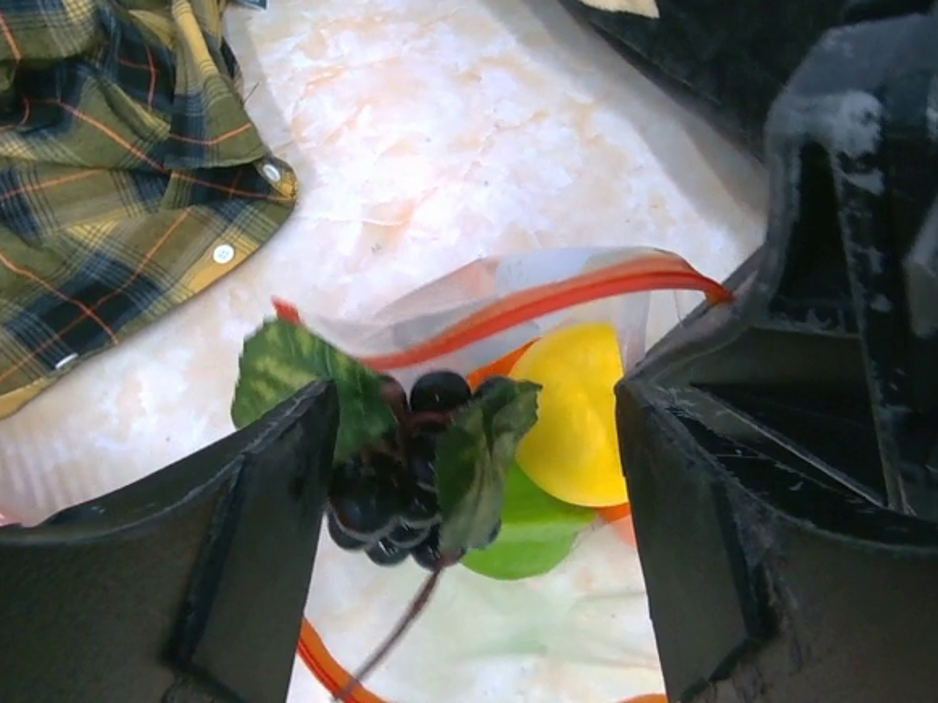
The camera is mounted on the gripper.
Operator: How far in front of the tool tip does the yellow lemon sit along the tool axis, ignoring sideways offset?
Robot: approx. 3.9 centimeters
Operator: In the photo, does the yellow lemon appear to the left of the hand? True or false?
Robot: false
